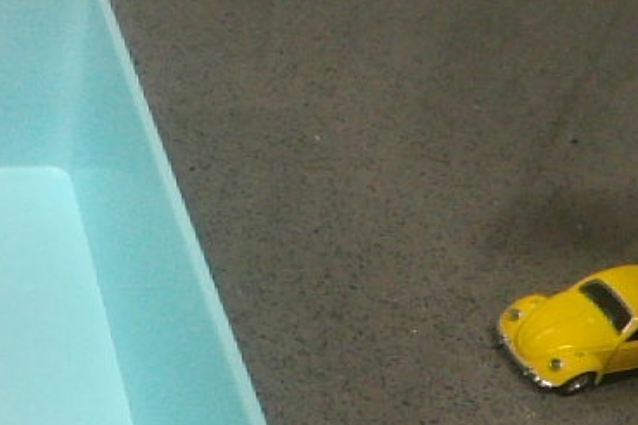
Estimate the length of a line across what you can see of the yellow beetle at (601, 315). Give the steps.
Real span ≈ 4.5 cm
Opposite edges: (592, 276), (615, 370)
Span in the image = √((615 − 592)² + (370 − 276)²) = 97 px
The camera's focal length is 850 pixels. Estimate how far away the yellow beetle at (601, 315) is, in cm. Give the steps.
Distance from the camera = focal length × real span / span in the image = 850 × 4.5 / 97 = 39.4 cm
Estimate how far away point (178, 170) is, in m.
0.460
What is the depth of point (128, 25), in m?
0.555
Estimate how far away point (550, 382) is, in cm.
38.9
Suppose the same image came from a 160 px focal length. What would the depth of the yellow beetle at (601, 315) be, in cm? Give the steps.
Distance from the camera = focal length × real span / span in the image = 160 × 4.5 / 97 = 7.4 cm
